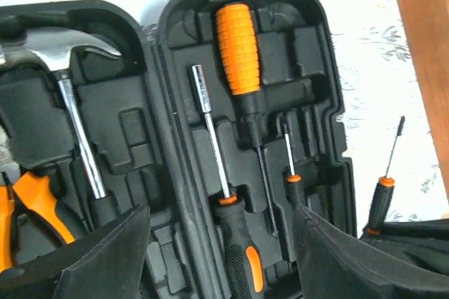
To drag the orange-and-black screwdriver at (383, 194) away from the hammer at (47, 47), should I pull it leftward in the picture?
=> no
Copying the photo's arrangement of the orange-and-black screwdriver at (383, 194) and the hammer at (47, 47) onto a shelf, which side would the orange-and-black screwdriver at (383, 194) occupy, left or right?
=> right
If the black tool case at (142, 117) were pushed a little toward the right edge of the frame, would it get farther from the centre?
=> no
